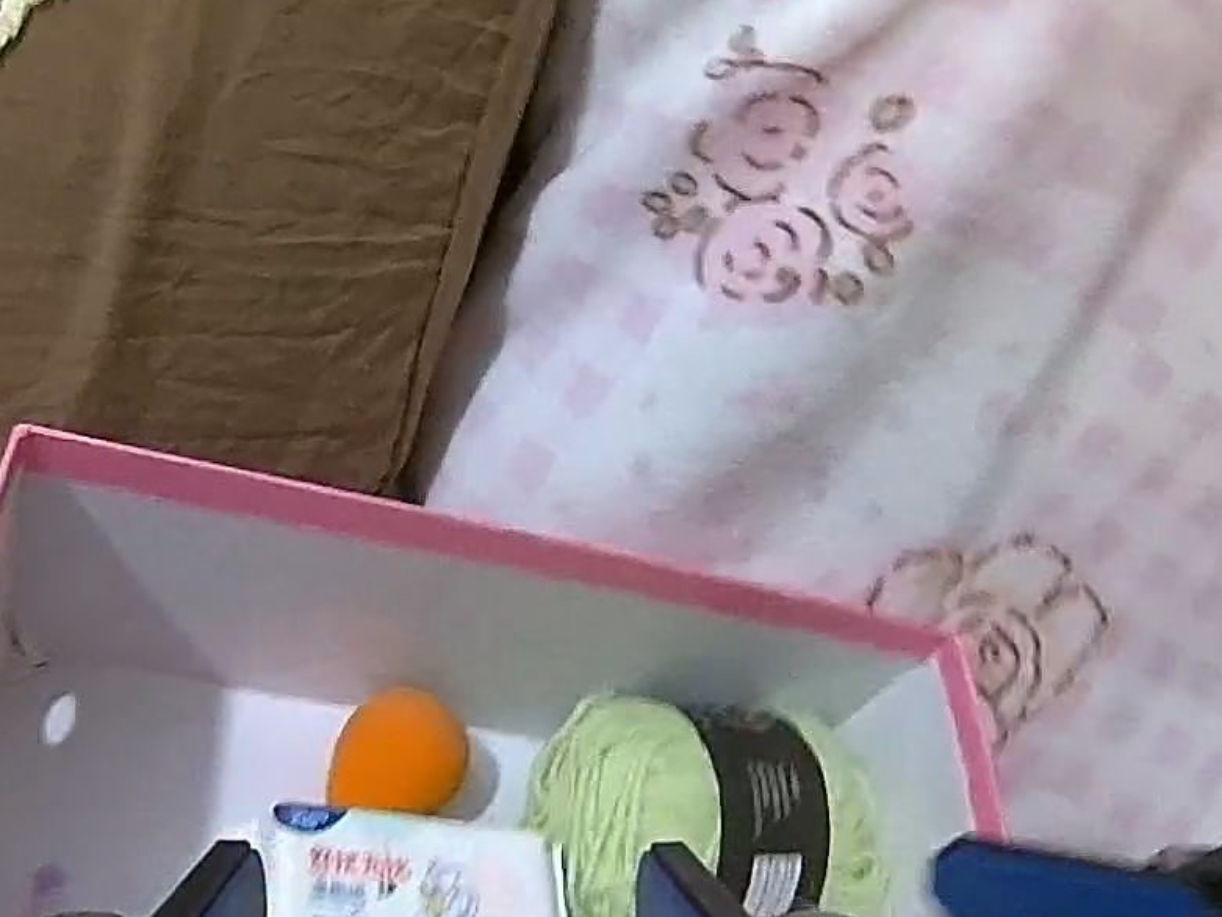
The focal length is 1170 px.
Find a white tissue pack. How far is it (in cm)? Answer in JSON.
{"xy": [412, 914], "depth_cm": 29.5}
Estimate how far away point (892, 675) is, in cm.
35.8
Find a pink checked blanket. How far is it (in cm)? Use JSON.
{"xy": [1053, 257], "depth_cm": 28.6}
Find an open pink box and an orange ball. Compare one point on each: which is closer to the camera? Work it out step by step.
Open pink box: at (459, 531), depth ~ 30.1 cm
Orange ball: at (399, 745), depth ~ 34.3 cm
Compare the depths: 30.1 < 34.3
Answer: open pink box
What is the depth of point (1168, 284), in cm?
28.6
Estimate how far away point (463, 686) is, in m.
0.369
